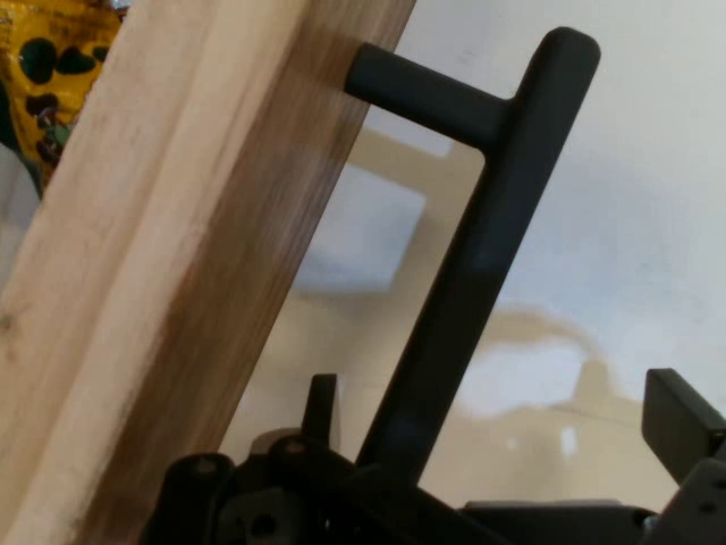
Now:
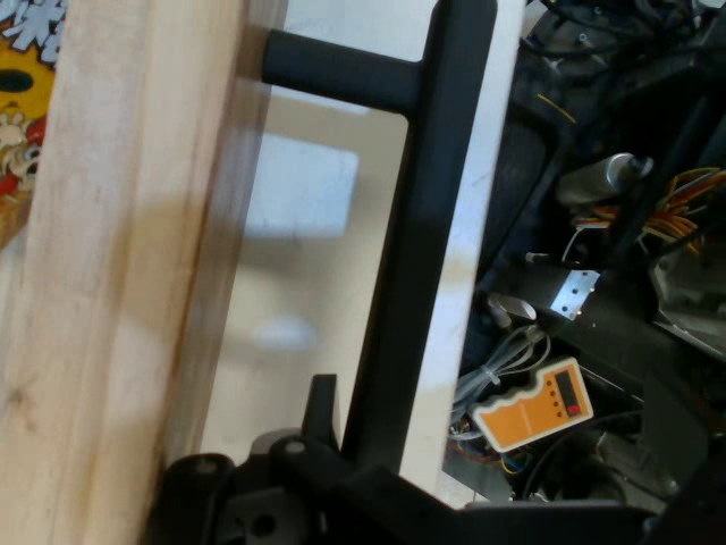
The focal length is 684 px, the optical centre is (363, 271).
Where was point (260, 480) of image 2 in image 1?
on the gripper
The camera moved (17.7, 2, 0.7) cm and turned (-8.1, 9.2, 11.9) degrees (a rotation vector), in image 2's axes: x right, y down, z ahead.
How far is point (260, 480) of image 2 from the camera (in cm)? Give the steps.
Same point in image 1: it moves with the camera, so can't triangulate
Depth: about 12.7 cm
